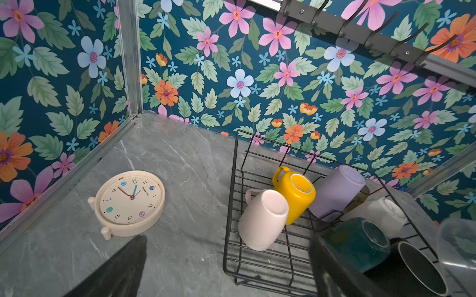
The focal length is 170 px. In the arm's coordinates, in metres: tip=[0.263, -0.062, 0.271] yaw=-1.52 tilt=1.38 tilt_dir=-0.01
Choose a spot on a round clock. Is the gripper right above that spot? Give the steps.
Round clock: at (128, 202)
Going straight down, the gripper lands: below the image
Offset right in the image ≈ -0.138 m
Offset up in the image ≈ 0.160 m
Image right, in the arm's axes = (cos(yaw), sin(yaw)) = (cos(-1.52), sin(-1.52)) = (0.051, -0.999)
Image up, in the arm's axes = (-sin(yaw), cos(yaw)) = (0.999, 0.051)
Move = offset right * image right + offset up * image up = -0.138 * (0.051, -0.999) + 0.160 * (0.999, 0.051) = (0.153, 0.146) m
New position = tip + move = (0.263, -0.062) + (0.153, 0.146) = (0.416, 0.084) m
Distance to move = sqrt(0.153^2 + 0.146^2) = 0.211 m
Lined up (within 0.02 m)? 0.211 >= 0.02, so no
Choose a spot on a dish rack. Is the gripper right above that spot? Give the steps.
Dish rack: at (275, 269)
Going straight down, the gripper lands: below the image
Offset right in the image ≈ 0.173 m
Offset up in the image ≈ 0.081 m
Image right, in the arm's axes = (cos(yaw), sin(yaw)) = (cos(-1.52), sin(-1.52)) = (0.051, -0.999)
Image up, in the arm's axes = (-sin(yaw), cos(yaw)) = (0.999, 0.051)
Move = offset right * image right + offset up * image up = 0.173 * (0.051, -0.999) + 0.081 * (0.999, 0.051) = (0.090, -0.169) m
New position = tip + move = (0.263, -0.062) + (0.090, -0.169) = (0.353, -0.231) m
Distance to move = sqrt(0.090^2 + (-0.169)^2) = 0.191 m
Lined up (within 0.02 m)? 0.191 >= 0.02, so no
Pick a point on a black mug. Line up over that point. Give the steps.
Black mug: at (407, 275)
Going straight down, the gripper lands: below the image
Offset right in the image ≈ 0.359 m
Offset up in the image ≈ 0.053 m
Image right, in the arm's axes = (cos(yaw), sin(yaw)) = (cos(-1.52), sin(-1.52)) = (0.051, -0.999)
Image up, in the arm's axes = (-sin(yaw), cos(yaw)) = (0.999, 0.051)
Move = offset right * image right + offset up * image up = 0.359 * (0.051, -0.999) + 0.053 * (0.999, 0.051) = (0.071, -0.356) m
New position = tip + move = (0.263, -0.062) + (0.071, -0.356) = (0.334, -0.418) m
Distance to move = sqrt(0.071^2 + (-0.356)^2) = 0.363 m
Lined up before moving (within 0.02 m)? 0.363 >= 0.02, so no
